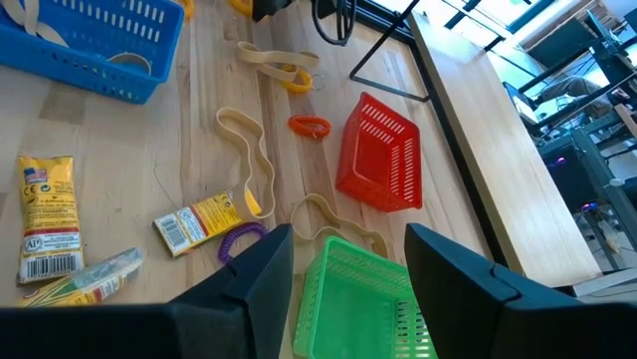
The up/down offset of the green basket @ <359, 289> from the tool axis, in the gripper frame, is 8 inches down.
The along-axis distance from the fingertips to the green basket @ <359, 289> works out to 8 inches.
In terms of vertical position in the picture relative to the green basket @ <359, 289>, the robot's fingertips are further up.
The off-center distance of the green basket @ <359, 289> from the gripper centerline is 1 inch to the right.
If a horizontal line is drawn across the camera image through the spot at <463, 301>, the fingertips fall above it.
